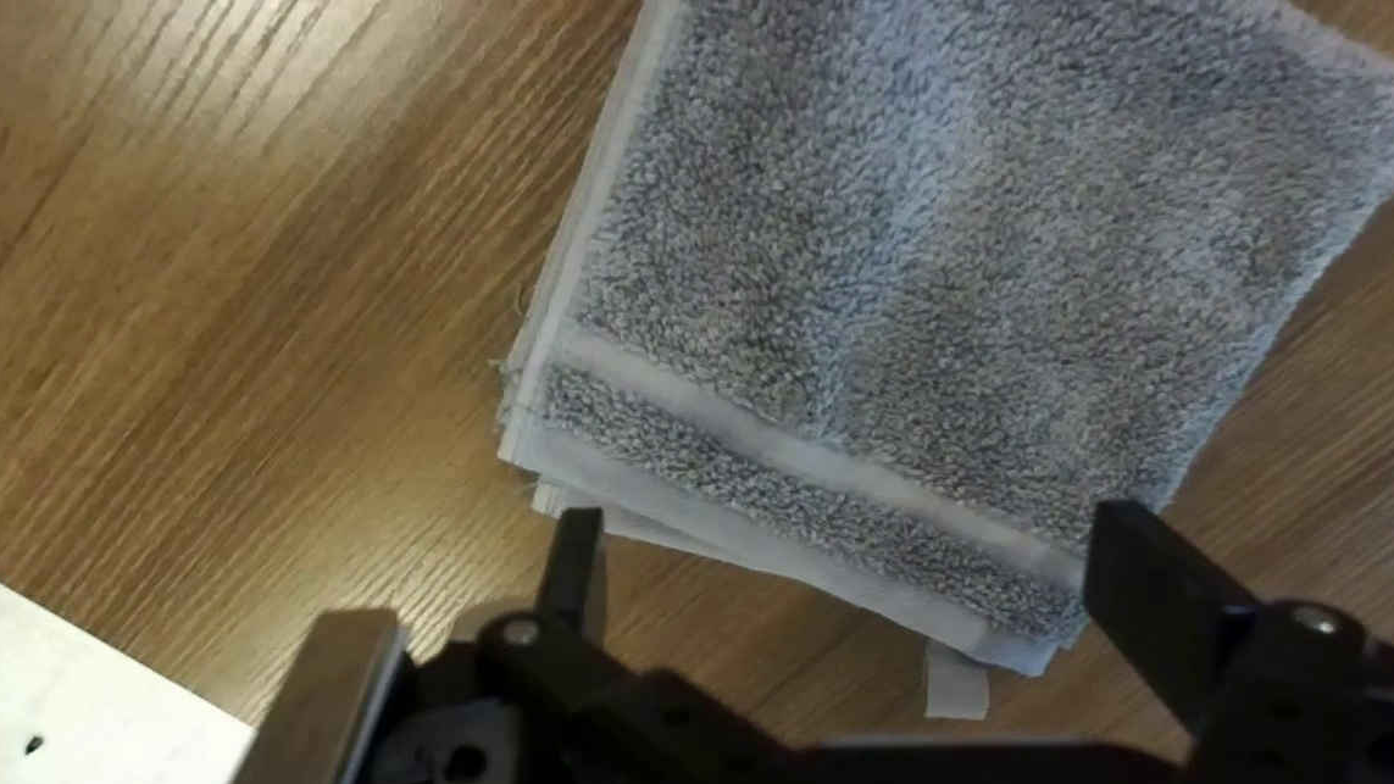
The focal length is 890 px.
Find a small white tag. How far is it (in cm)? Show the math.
Location: (955, 683)
Edge pixels: (923, 680), (988, 680)
Apparent span = 988 − 923 = 65 px
Actual span ≈ 1.9 cm
Distance from the camera = focal length × actual span ÷ apparent span = 890 × 1.9 ÷ 65 = 26.0 cm
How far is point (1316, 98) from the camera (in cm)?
19.3
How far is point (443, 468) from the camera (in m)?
0.253
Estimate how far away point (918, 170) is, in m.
0.205
